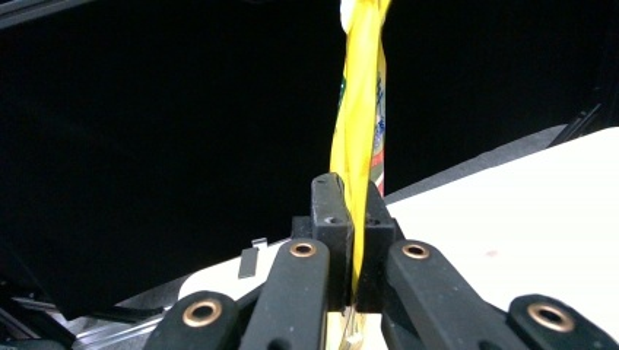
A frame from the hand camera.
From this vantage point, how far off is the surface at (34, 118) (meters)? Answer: 0.719 meters
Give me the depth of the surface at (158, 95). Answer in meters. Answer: 0.737 meters
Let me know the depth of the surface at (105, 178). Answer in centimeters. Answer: 82.9 centimeters
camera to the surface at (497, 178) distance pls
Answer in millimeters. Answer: 396 millimeters
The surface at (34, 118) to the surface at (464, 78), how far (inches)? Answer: 43.1 inches
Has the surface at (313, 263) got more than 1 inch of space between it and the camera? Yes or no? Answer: Yes
